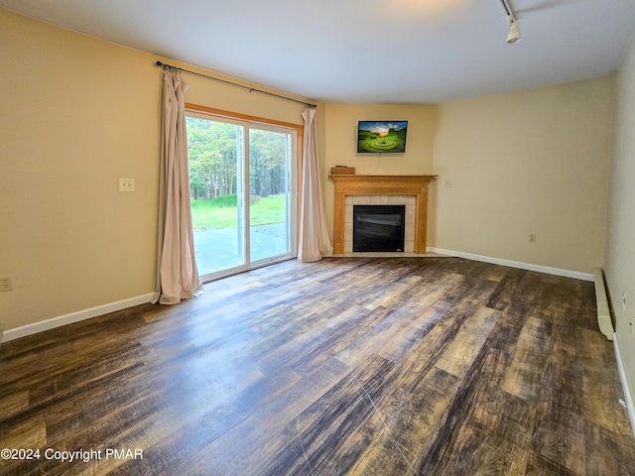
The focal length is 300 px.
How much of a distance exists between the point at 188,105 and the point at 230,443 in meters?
3.27

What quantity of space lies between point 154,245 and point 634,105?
433 cm

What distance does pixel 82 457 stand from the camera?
1.35 meters

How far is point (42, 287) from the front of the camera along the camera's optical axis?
2514mm

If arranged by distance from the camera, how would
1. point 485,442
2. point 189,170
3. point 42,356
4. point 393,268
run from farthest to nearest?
1. point 393,268
2. point 189,170
3. point 42,356
4. point 485,442

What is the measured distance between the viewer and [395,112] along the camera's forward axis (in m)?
5.04

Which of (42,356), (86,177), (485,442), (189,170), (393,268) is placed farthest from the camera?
(393,268)

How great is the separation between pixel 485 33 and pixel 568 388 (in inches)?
110

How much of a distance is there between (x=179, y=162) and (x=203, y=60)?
1127mm

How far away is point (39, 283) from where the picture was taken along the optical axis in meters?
2.50

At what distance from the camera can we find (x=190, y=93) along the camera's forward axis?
10.9 ft

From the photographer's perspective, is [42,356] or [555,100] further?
[555,100]

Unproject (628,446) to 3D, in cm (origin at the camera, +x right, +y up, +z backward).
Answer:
(147, -99, -140)

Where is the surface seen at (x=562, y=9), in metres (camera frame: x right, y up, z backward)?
(1.83, 1.71, -2.22)

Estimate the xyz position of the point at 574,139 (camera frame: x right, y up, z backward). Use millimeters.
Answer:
(3312, 1270, -3812)

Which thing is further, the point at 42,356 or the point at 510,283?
the point at 510,283

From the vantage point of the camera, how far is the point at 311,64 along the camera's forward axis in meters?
3.29

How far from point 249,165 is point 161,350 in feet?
8.52

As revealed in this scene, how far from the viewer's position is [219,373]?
1.97 meters

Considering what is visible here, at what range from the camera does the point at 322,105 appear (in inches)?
195

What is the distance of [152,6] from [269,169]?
2384 millimetres

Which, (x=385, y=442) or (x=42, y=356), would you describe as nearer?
(x=385, y=442)

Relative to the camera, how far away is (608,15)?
7.50 ft
